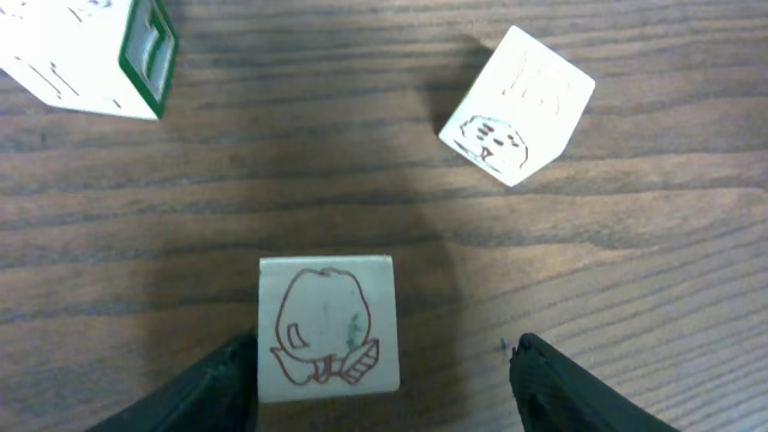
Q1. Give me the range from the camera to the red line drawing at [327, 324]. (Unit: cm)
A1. 8.4 centimeters

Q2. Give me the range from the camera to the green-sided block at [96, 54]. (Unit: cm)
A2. 9.1 centimeters

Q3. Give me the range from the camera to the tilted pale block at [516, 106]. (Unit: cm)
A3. 10.8 centimeters

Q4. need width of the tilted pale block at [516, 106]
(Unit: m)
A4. 0.031 meters

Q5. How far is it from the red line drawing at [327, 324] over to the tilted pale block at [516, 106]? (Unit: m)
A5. 0.077 meters

